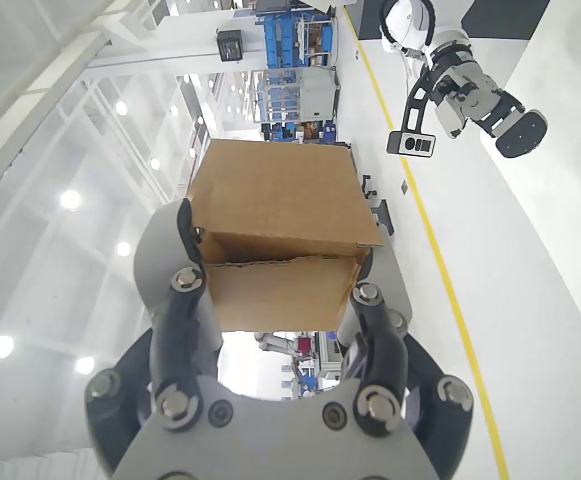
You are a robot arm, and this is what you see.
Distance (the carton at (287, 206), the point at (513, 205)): 179.5 cm
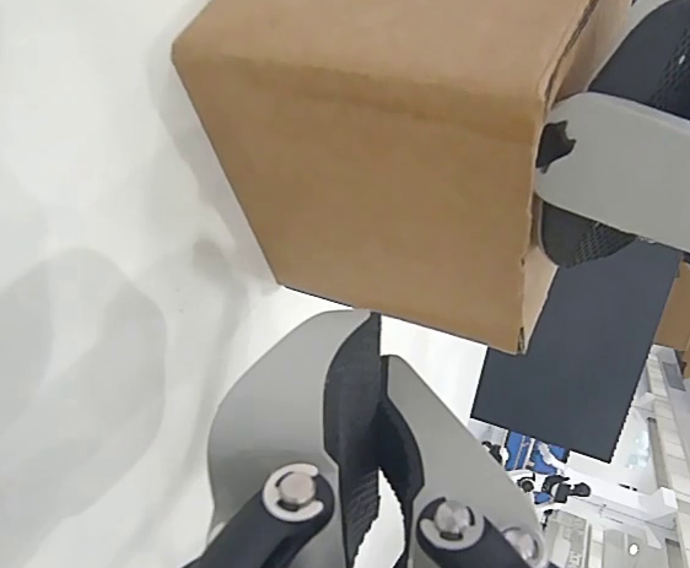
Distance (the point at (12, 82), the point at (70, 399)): 6.2 cm
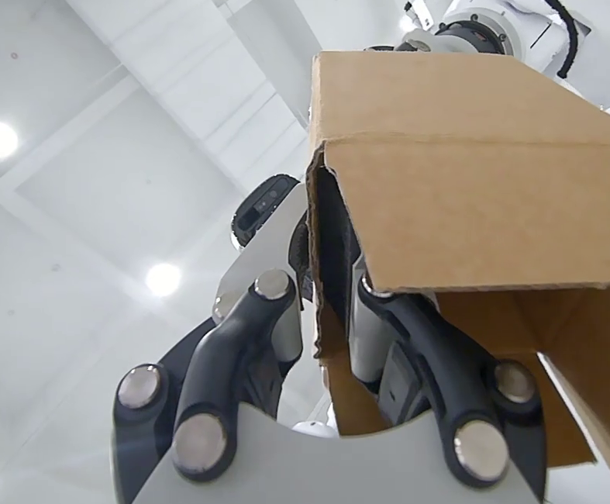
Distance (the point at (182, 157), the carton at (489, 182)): 350.2 cm
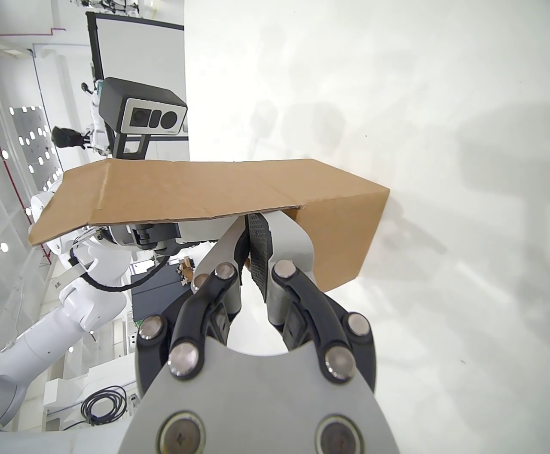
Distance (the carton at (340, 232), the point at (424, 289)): 6.6 cm
